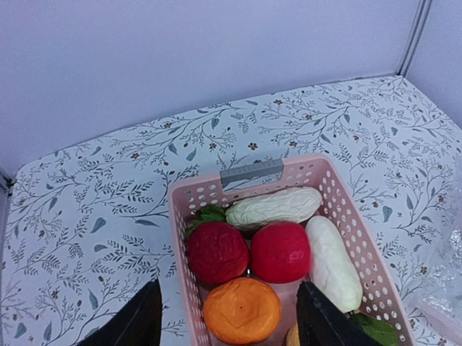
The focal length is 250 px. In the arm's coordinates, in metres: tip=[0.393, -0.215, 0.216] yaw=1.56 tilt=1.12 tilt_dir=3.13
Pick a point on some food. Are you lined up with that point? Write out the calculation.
Food: at (242, 309)
Going straight down, the gripper lands at: (230, 318)
Error right in the image ≈ 0.013 m
Error up in the image ≈ 0.009 m
Image right, in the arm's axes = (cos(yaw), sin(yaw)) = (cos(1.56), sin(1.56)) = (0.011, 1.000)
Image up, in the arm's axes = (-sin(yaw), cos(yaw)) = (-1.000, 0.011)
Move = error right * image right + error up * image up = 0.013 * (0.011, 1.000) + 0.009 * (-1.000, 0.011) = (-0.009, 0.013) m
Target = tip + move = (0.393, -0.215) + (-0.009, 0.013) = (0.384, -0.202) m
Length of the move = sqrt((-0.009)^2 + 0.013^2) = 0.016 m
Lined up (within 0.02 m)? 0.016 < 0.02, so yes
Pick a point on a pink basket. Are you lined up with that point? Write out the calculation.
Pink basket: at (313, 171)
Going straight down, the gripper lands at: (230, 318)
Error right in the image ≈ 0.113 m
Error up in the image ≈ 0.178 m
Image right, in the arm's axes = (cos(yaw), sin(yaw)) = (cos(1.56), sin(1.56)) = (0.011, 1.000)
Image up, in the arm's axes = (-sin(yaw), cos(yaw)) = (-1.000, 0.011)
Move = error right * image right + error up * image up = 0.113 * (0.011, 1.000) + 0.178 * (-1.000, 0.011) = (-0.177, 0.115) m
Target = tip + move = (0.393, -0.215) + (-0.177, 0.115) = (0.216, -0.100) m
Length of the move = sqrt((-0.177)^2 + 0.115^2) = 0.211 m
Lined up (within 0.02 m)? 0.211 >= 0.02, so no
